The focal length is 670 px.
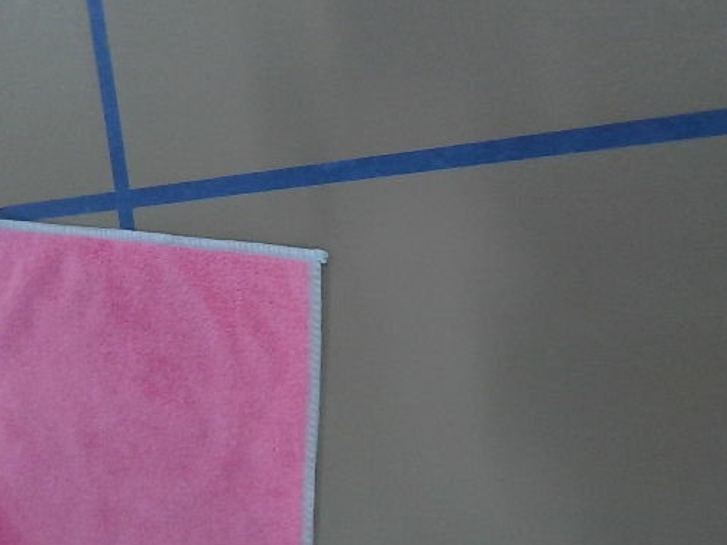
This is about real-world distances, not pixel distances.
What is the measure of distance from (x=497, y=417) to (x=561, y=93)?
5.69 inches

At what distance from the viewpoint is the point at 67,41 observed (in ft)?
1.214

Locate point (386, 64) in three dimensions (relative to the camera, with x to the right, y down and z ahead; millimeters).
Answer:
(11, -94, 300)

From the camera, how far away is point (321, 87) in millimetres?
314

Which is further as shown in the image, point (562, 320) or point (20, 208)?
point (20, 208)

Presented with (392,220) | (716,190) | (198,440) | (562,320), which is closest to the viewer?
(716,190)

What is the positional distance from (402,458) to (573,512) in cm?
8.1

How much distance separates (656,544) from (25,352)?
1.169ft

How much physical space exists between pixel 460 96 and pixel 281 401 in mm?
174

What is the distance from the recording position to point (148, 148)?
35.7 cm

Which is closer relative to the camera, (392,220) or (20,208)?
(392,220)

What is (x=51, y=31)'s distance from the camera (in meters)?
0.374

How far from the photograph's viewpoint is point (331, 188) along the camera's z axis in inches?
12.53

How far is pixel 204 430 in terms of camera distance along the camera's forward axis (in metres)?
0.362

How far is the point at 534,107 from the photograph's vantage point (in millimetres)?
277

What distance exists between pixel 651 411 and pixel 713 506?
0.046 meters

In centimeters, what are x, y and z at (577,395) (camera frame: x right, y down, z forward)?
(9.3, 5.3, 28.5)

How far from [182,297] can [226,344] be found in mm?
35

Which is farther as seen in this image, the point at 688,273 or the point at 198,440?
the point at 198,440

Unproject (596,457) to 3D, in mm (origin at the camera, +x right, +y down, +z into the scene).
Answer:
(101, 80, 285)

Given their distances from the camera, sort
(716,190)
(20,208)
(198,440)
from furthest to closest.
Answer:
(20,208) > (198,440) > (716,190)

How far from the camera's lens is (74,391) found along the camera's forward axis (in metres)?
0.395

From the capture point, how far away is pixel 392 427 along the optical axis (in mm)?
322
